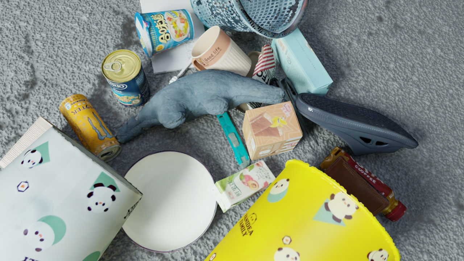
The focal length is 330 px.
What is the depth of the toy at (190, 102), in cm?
67.1
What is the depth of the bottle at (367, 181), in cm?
66.2
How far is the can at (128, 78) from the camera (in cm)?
68.9
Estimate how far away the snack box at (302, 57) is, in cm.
74.5
